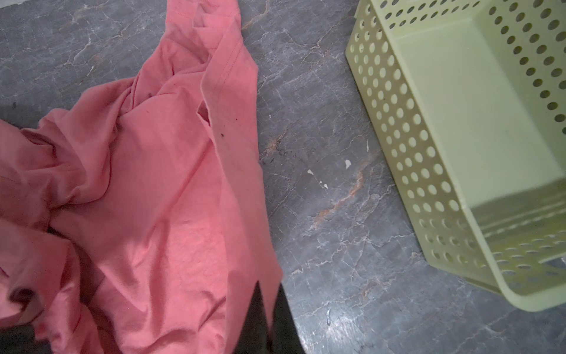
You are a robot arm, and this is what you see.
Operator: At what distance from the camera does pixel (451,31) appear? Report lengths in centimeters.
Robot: 27.3cm.
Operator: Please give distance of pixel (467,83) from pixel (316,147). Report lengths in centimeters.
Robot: 21.4cm.
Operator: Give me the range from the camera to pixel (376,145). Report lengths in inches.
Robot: 9.7in.
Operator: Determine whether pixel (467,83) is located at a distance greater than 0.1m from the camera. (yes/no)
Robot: Yes.
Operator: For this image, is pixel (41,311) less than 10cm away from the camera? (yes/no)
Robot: No.
